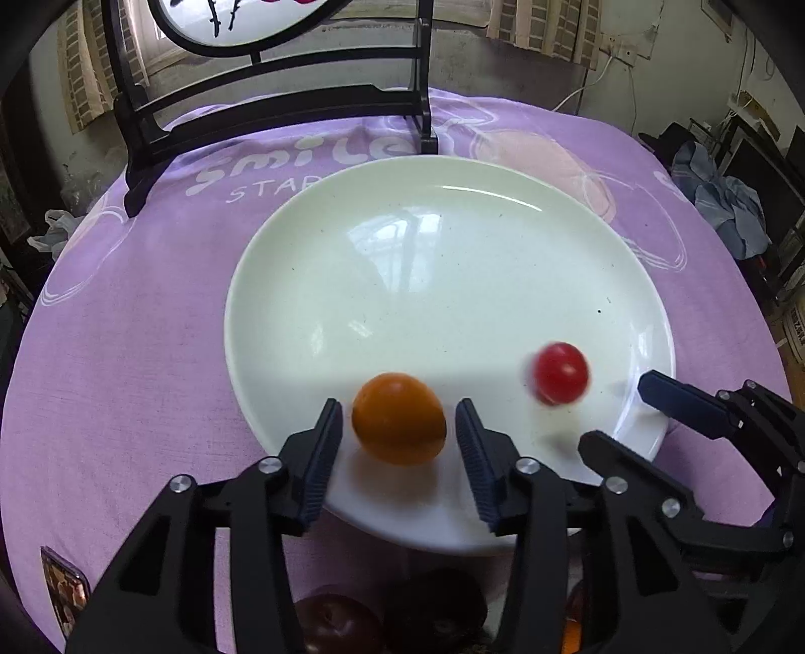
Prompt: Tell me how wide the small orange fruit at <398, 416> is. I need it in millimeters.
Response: Approximately 34 millimeters.

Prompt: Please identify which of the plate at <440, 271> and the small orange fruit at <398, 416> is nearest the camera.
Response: I'd say the small orange fruit.

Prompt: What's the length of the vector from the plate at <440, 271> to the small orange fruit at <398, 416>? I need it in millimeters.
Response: It comes to 109 millimeters.

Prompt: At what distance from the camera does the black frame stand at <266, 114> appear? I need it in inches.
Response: Approximately 10 inches.

